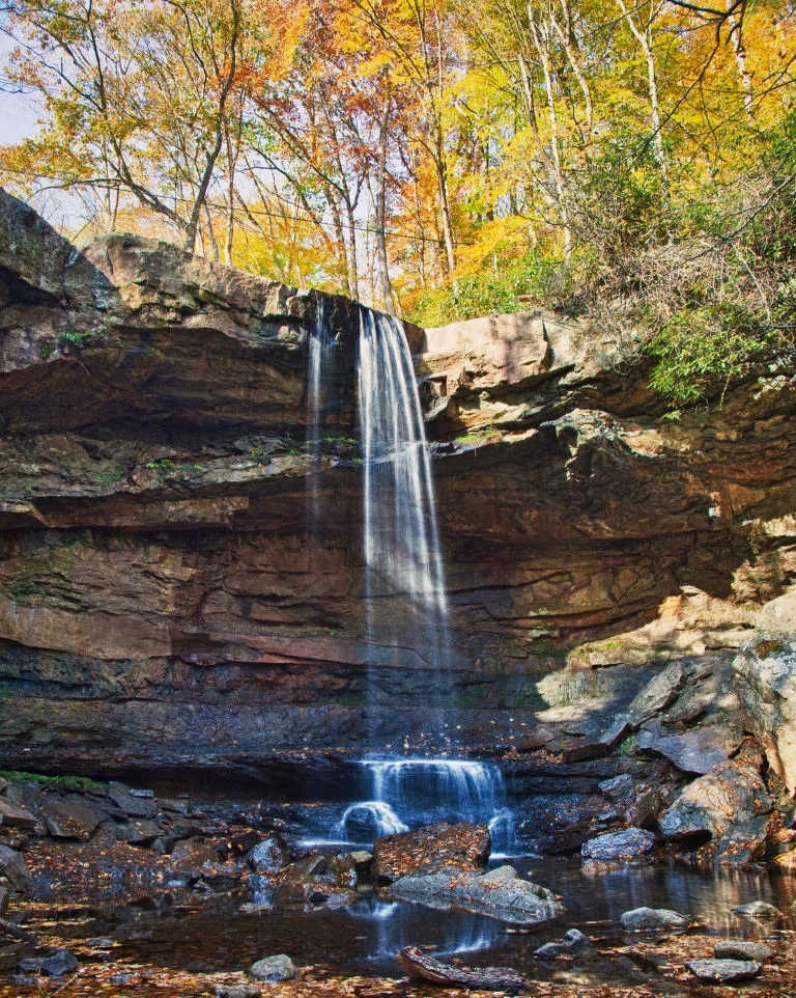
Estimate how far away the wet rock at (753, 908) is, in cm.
580.5
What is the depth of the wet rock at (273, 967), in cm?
471.1
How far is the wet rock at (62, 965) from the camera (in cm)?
479.3
